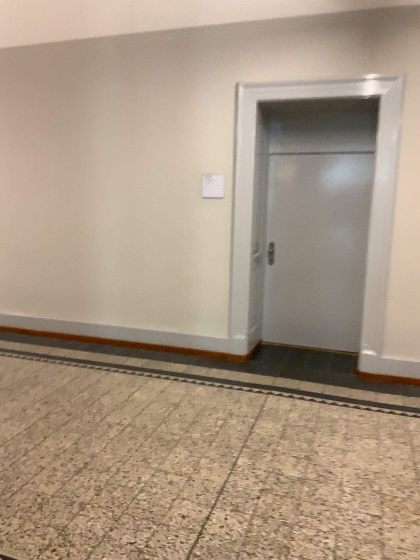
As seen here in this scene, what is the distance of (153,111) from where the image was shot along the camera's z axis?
441 cm

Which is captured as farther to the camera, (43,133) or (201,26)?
(43,133)

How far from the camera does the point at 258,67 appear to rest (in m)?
4.04

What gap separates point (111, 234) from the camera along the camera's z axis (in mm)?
4742

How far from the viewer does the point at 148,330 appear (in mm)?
4742

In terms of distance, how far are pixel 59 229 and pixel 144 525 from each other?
343 cm

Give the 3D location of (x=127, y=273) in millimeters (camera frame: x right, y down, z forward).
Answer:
(-833, -4, 4750)

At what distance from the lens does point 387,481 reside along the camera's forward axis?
101 inches

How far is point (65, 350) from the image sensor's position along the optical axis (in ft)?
14.7

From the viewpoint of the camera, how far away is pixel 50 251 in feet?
16.3

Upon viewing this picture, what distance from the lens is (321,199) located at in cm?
464

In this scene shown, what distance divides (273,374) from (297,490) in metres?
1.61

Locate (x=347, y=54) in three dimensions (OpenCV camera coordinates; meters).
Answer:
(1.12, -1.77, 3.79)

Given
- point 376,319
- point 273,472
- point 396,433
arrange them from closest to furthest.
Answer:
point 273,472
point 396,433
point 376,319

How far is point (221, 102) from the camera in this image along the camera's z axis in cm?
418

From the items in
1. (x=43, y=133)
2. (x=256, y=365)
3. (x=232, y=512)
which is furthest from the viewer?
(x=43, y=133)

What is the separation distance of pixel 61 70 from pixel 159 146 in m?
1.30

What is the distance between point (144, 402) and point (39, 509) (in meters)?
1.25

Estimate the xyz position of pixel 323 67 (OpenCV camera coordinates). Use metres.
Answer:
(0.94, -1.69, 3.86)

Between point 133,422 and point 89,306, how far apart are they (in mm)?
2062

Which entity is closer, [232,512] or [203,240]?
[232,512]

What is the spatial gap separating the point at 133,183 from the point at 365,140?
225 centimetres

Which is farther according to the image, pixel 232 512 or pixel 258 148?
pixel 258 148
